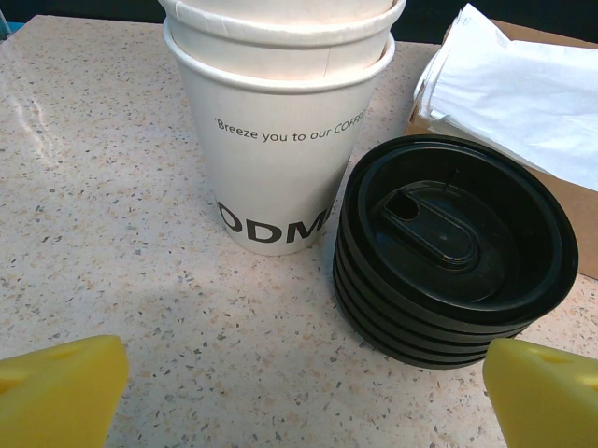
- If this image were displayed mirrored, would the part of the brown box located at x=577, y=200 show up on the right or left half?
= left
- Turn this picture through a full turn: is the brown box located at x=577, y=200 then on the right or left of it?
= right
